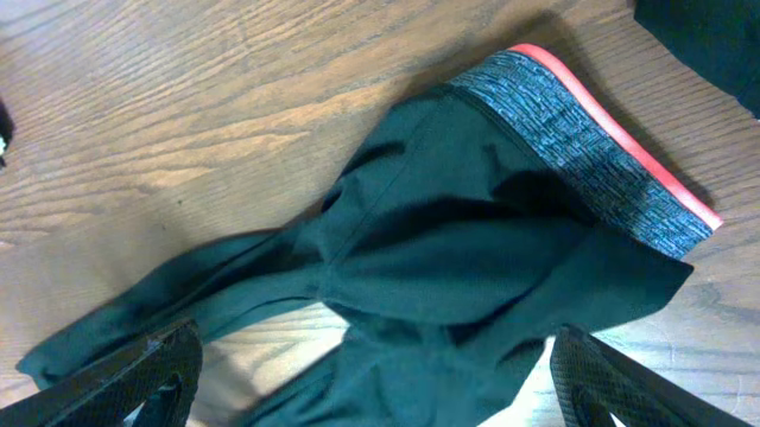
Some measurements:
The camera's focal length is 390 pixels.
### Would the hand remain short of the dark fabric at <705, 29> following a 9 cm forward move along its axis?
Yes.

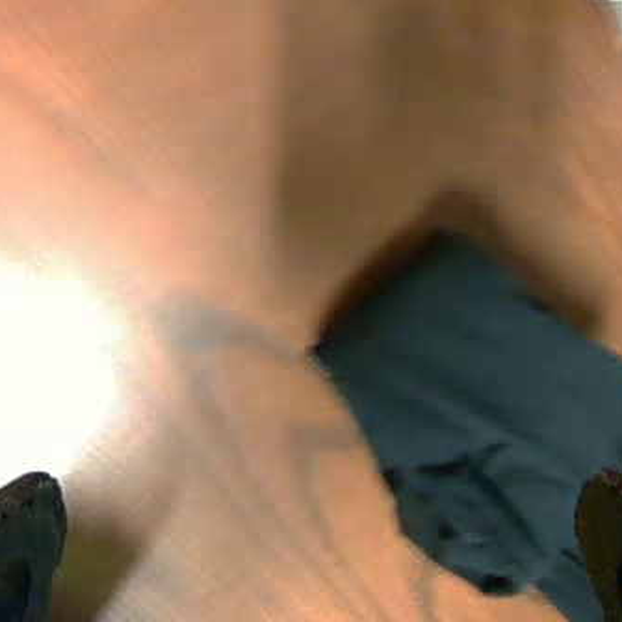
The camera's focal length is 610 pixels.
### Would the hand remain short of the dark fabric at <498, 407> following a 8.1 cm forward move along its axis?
Yes.

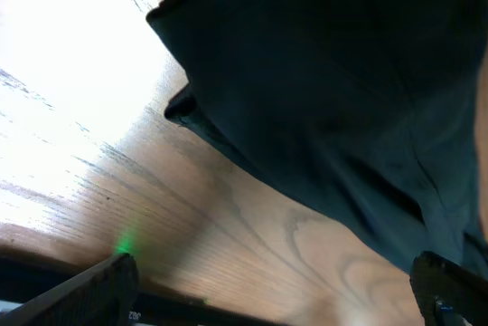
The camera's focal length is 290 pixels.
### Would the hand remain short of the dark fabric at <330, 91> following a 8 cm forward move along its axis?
No.

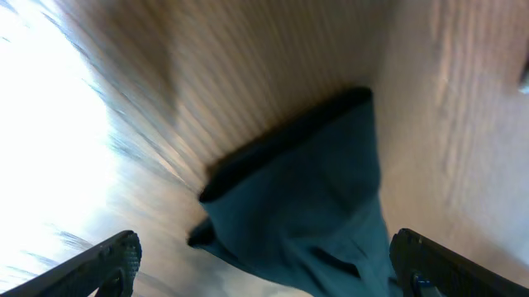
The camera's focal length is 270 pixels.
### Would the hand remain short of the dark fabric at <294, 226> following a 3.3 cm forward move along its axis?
Yes.

